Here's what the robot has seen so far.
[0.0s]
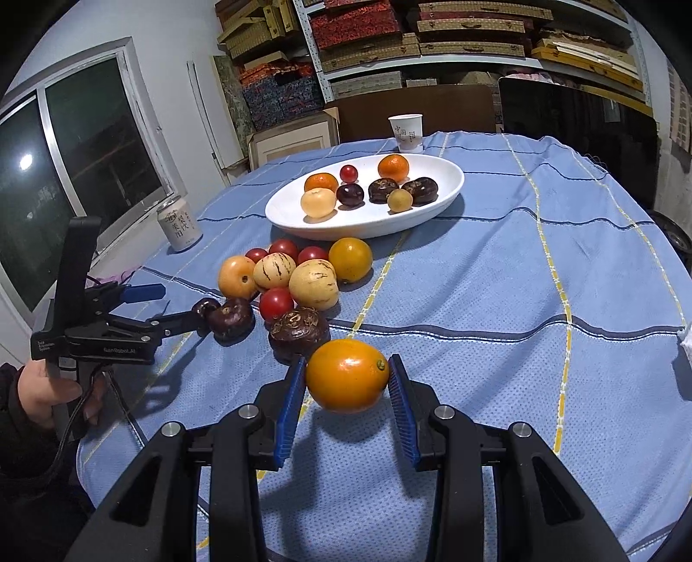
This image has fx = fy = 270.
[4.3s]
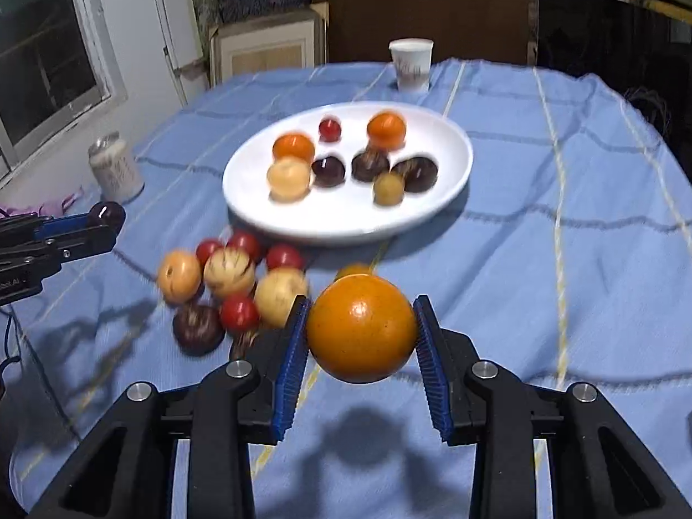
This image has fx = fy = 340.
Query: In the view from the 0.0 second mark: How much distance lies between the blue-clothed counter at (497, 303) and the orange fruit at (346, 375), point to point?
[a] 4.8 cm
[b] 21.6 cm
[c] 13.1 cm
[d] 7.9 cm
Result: [c] 13.1 cm
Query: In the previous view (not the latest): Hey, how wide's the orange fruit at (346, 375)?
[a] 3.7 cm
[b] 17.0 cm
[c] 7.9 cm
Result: [a] 3.7 cm
